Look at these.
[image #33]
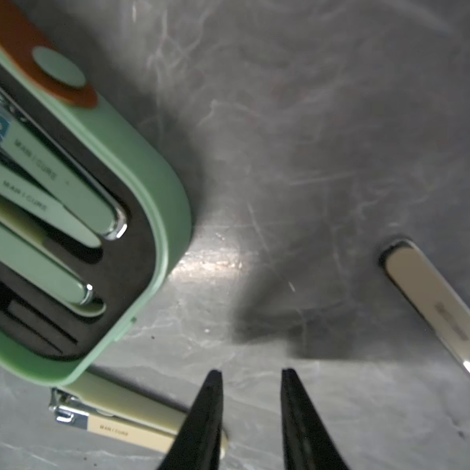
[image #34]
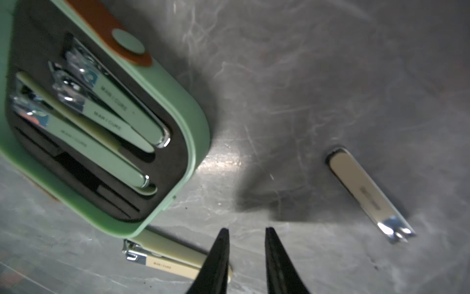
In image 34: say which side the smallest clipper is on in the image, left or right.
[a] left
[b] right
[b] right
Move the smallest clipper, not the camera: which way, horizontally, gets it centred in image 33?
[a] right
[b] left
[b] left
